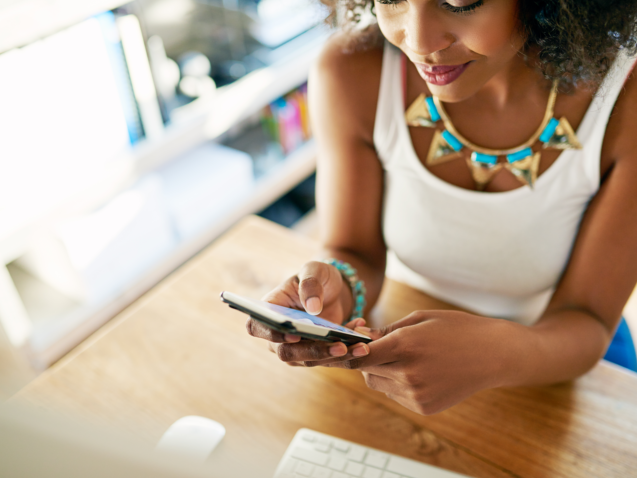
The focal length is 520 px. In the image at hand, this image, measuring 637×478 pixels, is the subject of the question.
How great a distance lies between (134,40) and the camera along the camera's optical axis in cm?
136

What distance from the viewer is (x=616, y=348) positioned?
95cm

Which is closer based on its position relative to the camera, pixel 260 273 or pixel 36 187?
pixel 260 273

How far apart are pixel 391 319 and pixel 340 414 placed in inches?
7.2

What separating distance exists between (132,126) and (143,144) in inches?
2.2

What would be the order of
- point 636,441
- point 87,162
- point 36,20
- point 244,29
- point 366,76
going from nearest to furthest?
point 636,441, point 366,76, point 36,20, point 87,162, point 244,29

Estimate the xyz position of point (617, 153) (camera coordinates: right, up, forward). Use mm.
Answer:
(425, 121, 738)

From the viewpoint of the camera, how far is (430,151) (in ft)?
2.77

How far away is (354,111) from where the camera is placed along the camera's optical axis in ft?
2.81

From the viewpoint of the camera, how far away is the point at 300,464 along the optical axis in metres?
0.63

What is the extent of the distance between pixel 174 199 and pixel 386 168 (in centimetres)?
97

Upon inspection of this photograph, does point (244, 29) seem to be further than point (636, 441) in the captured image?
Yes

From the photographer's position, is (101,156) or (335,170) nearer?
(335,170)

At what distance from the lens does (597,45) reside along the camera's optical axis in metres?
0.63

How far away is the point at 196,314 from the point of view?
84 cm

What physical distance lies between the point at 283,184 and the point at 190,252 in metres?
0.47

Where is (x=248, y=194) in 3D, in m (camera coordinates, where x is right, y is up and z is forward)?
(-0.25, 0.16, 1.89)

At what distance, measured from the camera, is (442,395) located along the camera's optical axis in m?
0.60

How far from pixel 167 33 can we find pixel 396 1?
1.25m

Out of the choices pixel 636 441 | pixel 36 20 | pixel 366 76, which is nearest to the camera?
pixel 636 441

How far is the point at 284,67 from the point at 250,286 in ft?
3.85

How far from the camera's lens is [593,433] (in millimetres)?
651

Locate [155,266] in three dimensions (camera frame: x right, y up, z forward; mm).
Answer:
(-509, -86, 1643)
